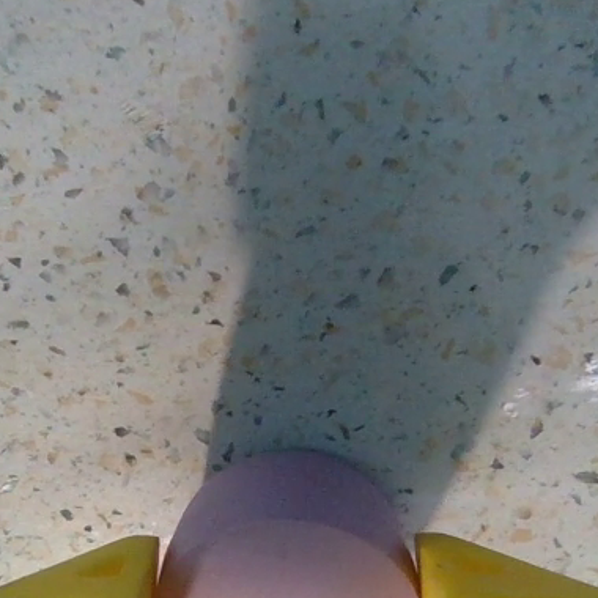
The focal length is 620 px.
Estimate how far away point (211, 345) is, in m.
0.100
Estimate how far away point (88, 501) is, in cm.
11.2
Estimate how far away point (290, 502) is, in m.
0.088
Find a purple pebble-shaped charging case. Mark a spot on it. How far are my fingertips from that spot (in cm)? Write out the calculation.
Where the fingertips would meet: pixel (288, 570), depth ≈ 9.3 cm
Purple pebble-shaped charging case: pixel (285, 587), depth ≈ 8.3 cm
Ahead = object depth - fingertip depth = 8.3 - 9.3 = -1.0 cm
Right of the fingertips ≈ -0.1 cm
Down from the fingertips ≈ -0.1 cm
Total distance = √(ahead² + right² + down²) = √((-1.0)² + (-0.1)² + (-0.1)²) = 1.0 cm
